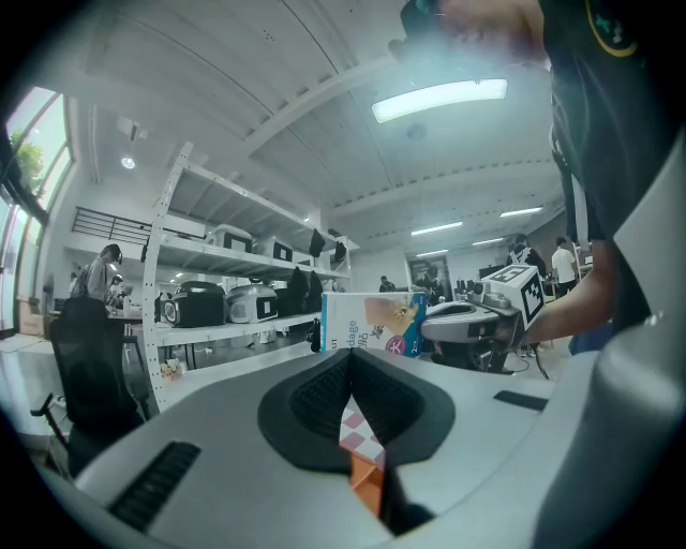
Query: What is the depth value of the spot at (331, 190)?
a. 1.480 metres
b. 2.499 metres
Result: b. 2.499 metres
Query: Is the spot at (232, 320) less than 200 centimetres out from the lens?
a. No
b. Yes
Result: b. Yes
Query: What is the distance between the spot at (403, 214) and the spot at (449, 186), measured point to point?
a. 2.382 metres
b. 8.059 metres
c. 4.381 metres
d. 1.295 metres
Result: d. 1.295 metres
